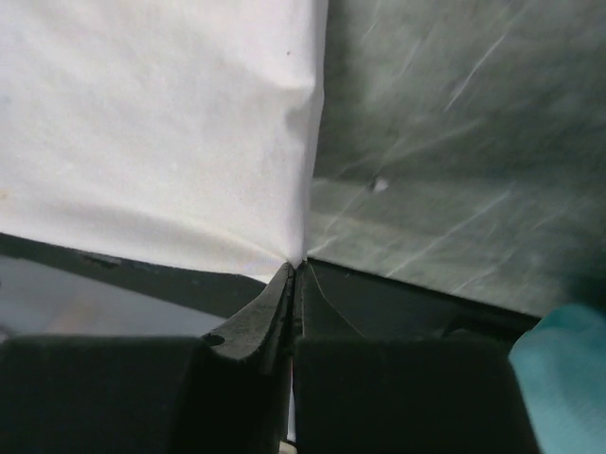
Any idea how far the point at (x=464, y=49) is from the point at (x=219, y=61)? (Unit: inches) Roughly is fine.
4 inches
Quick check: how far is the point at (x=436, y=145) from the point at (x=351, y=347)? (Unit: inches) Roughly is fine.
6 inches
So is the point at (x=47, y=22) further from the camera than 9 inches, would you say? (Y/N)
N
I want to know how far the point at (x=219, y=61) is from the camera. (Unit: inches) Roughly is fine.
6 inches
Give the depth of the point at (x=86, y=94) relative to the camera. (Unit: inches) Roughly is fine.
7 inches
Guess how far the point at (x=561, y=178) is from the lens. (Unit: inches) Roughly is fine.
6 inches
